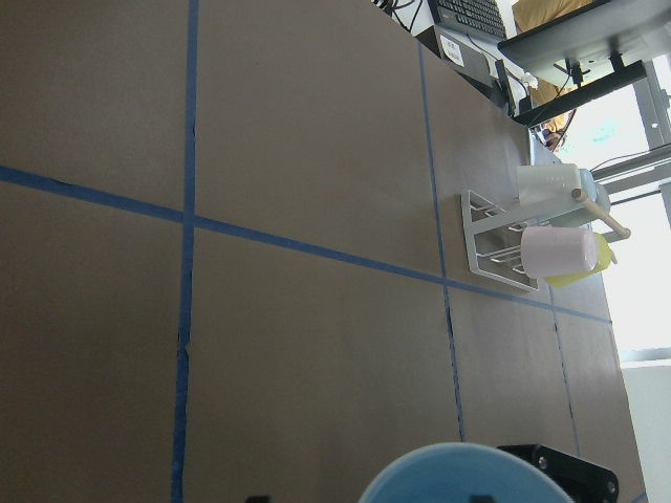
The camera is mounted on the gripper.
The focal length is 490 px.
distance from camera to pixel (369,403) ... 50.5 cm.
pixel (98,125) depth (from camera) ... 35.8 cm.
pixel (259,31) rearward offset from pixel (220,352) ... 12.1 cm.
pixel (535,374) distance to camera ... 82.4 cm.
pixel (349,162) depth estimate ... 57.7 cm.
